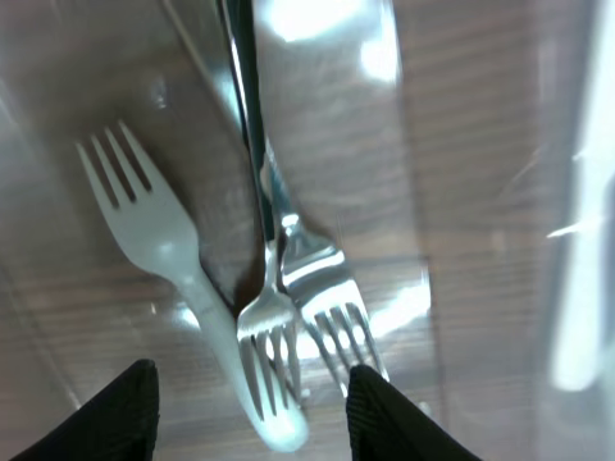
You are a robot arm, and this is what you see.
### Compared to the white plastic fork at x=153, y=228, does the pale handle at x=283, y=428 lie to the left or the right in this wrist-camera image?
right

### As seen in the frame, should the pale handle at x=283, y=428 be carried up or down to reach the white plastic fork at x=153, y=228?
up

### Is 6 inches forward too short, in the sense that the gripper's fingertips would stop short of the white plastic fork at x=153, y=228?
no

